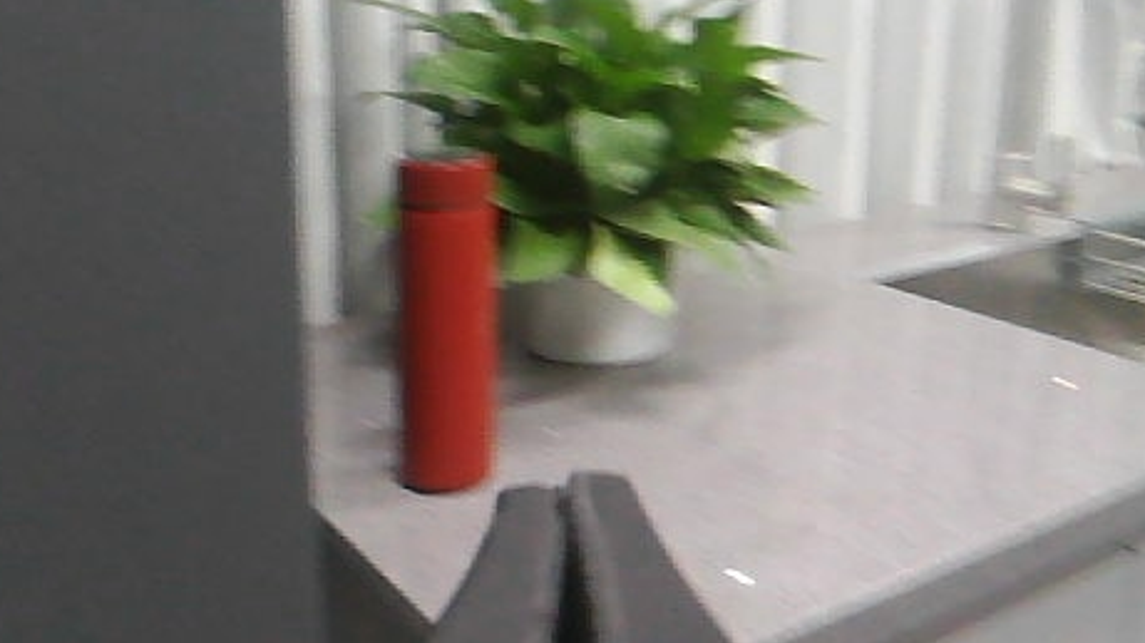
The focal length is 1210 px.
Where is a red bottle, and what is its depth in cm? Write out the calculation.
Pixel: (445, 321)
Edges: (447, 157), (447, 492)
Apparent size = 492 − 157 = 335 px
Physical size ≈ 22.7 cm
Distance from the camera = focal length × physical size / apparent size = 1210 × 22.7 / 335 = 82.0 cm
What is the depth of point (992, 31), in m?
1.477
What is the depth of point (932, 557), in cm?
72.6
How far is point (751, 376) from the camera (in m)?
1.013
